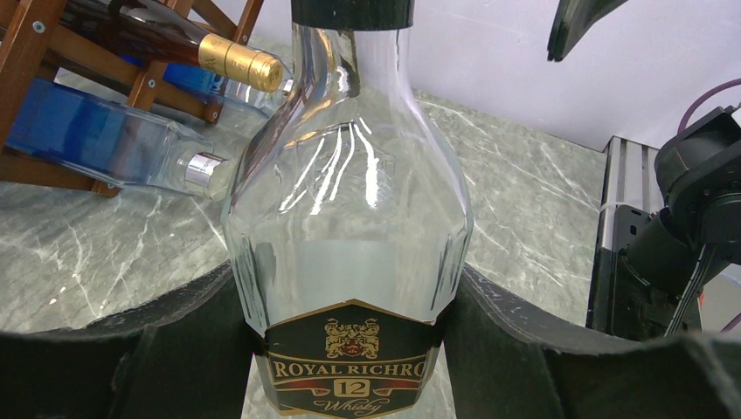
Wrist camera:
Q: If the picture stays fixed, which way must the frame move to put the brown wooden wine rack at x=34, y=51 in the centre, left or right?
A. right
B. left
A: B
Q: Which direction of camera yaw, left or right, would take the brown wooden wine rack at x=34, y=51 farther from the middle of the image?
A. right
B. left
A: A
